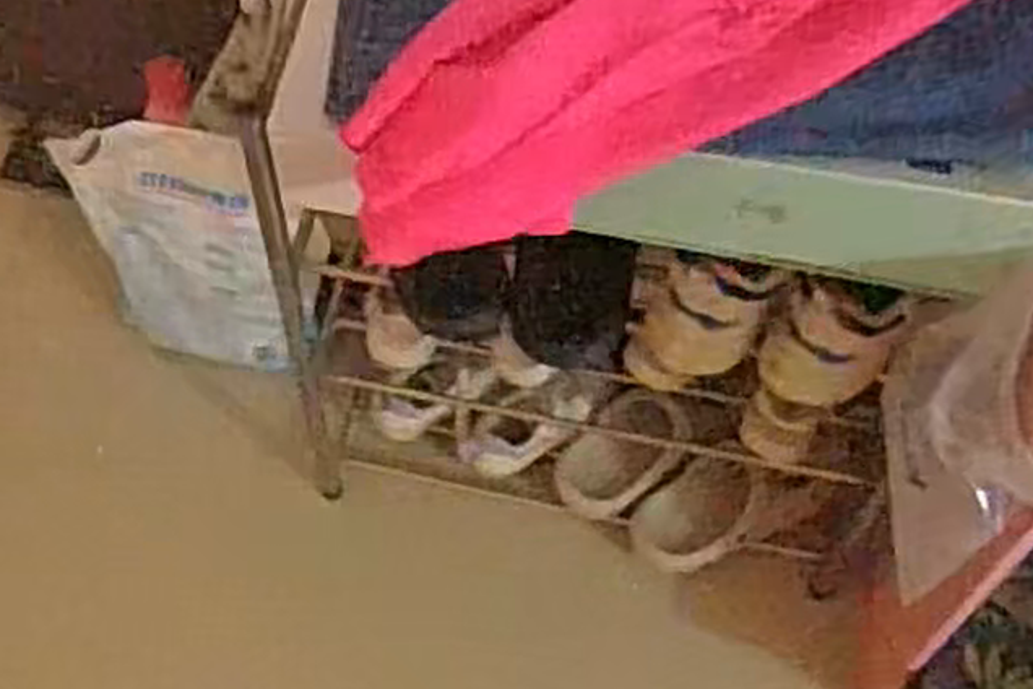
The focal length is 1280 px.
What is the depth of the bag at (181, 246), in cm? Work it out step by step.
Opposite edges: (139, 121), (197, 359)
Actual span: about 26.8 cm
Apparent span = sqrt((197 - 139)^2 + (359 - 121)^2) = 245 px
Distance from the camera = focal length * actual span / apparent span = 1280 * 26.8 / 245 = 140.0 cm
